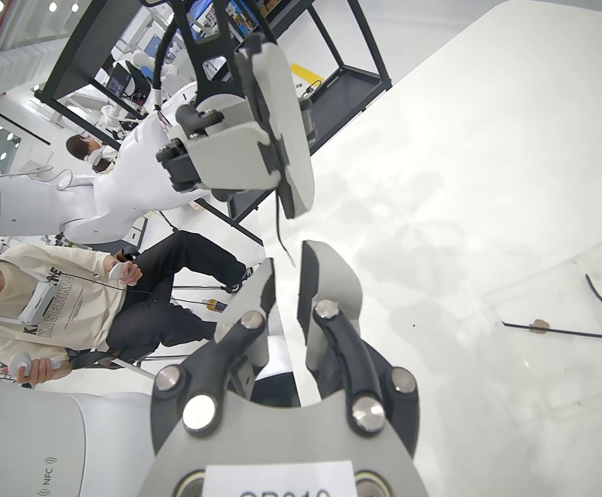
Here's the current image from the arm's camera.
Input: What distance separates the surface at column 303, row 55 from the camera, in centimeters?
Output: 257.9 cm
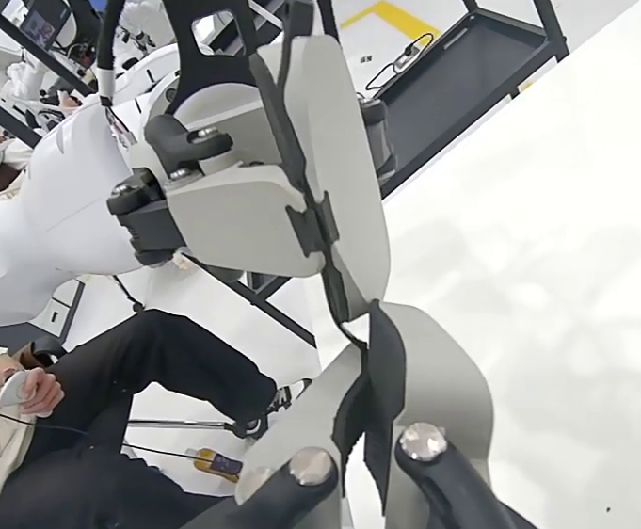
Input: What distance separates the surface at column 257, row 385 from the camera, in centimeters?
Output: 116.2 cm
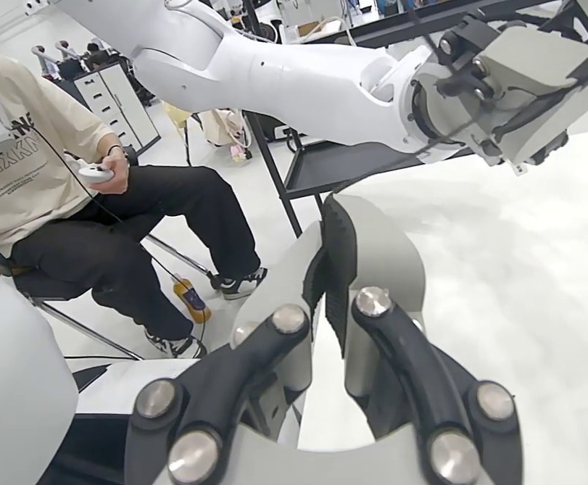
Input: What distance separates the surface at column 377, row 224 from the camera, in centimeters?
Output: 9.6 cm
